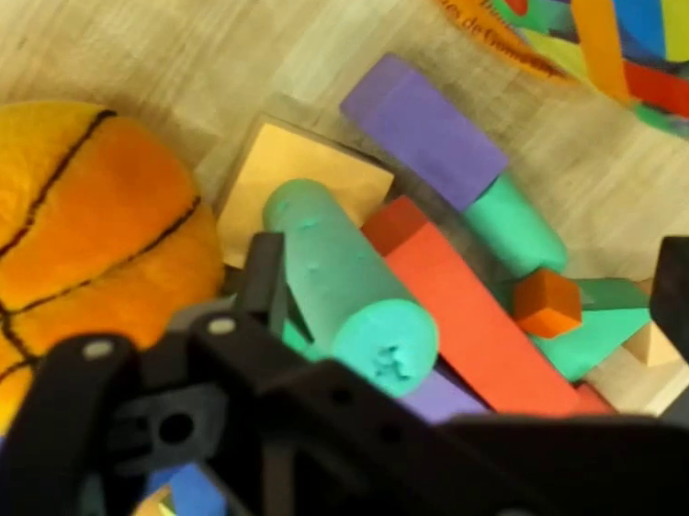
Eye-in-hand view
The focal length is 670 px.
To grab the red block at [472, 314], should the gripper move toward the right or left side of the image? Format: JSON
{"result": "right"}

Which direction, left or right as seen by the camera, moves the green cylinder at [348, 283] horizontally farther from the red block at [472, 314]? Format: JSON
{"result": "left"}

